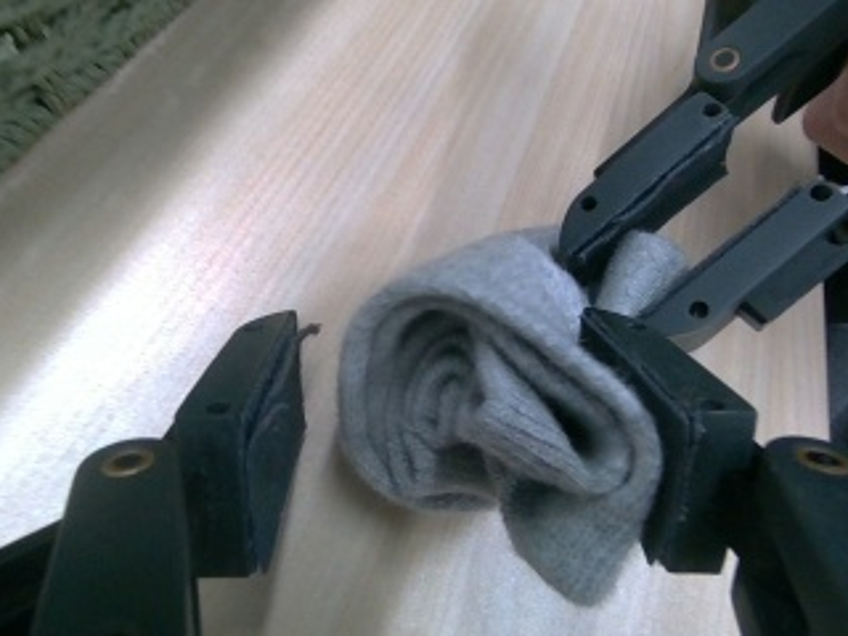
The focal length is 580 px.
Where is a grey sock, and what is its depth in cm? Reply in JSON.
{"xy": [491, 420], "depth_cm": 7.4}
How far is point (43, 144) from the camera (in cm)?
11.4
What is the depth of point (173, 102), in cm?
12.9
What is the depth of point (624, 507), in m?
0.070
